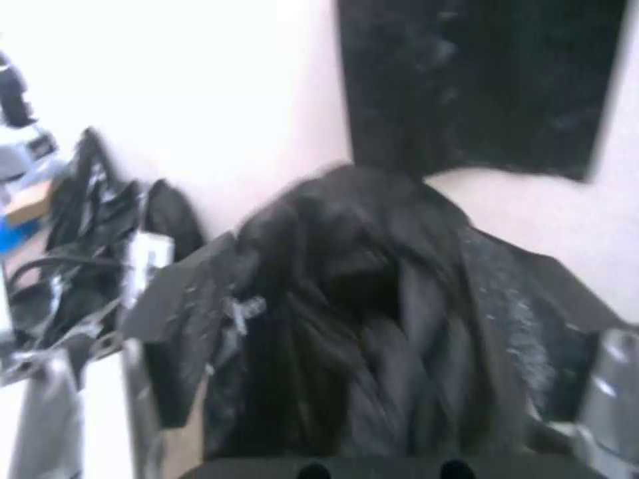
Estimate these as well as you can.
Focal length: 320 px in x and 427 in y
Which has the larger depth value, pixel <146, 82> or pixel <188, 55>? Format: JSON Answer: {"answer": "pixel <146, 82>"}
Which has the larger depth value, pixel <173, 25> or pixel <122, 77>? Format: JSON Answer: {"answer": "pixel <122, 77>"}
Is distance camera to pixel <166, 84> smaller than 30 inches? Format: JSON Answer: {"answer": true}
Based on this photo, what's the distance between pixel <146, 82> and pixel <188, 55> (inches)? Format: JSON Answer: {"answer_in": 5.8}
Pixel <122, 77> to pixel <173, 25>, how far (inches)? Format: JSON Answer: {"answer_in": 8.2}
